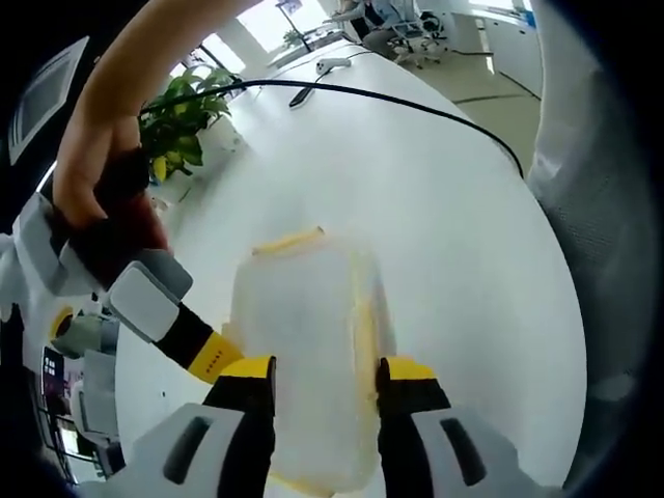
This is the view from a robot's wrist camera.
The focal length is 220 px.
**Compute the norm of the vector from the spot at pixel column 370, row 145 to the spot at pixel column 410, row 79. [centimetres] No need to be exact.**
26 cm

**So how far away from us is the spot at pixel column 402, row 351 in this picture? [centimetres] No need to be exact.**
16 cm

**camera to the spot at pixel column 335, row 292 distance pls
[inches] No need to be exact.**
8 in

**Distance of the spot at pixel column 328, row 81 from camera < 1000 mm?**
Yes

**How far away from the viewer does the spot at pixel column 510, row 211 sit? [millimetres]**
156 mm

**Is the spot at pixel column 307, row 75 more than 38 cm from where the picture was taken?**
Yes

